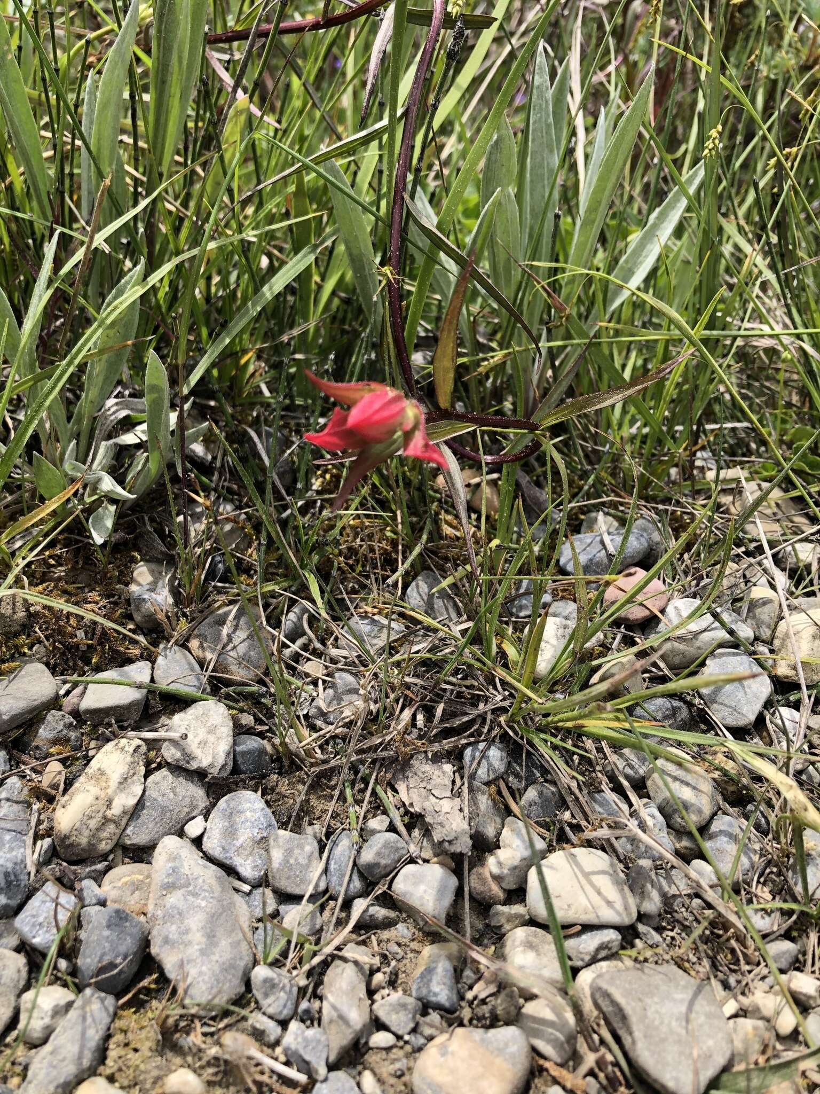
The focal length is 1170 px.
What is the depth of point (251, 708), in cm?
51.1
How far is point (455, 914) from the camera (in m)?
0.464
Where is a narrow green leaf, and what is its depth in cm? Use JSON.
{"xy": [538, 165], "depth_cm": 59.0}
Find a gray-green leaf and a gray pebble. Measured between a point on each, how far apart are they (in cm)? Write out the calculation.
Gray-green leaf: at (652, 240), depth ~ 60.3 cm
Gray pebble: at (241, 835), depth ~ 47.5 cm
Difference across the image ~ 33.6 cm
Depth difference = 60.3 - 47.5 = 12.8 cm
Distance = sqrt(difference across the image**2 + depth difference**2) = sqrt(33.6**2 + 12.8**2) = 36.0 cm
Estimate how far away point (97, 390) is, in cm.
54.0
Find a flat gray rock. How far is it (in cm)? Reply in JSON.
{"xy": [198, 926], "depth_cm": 44.0}
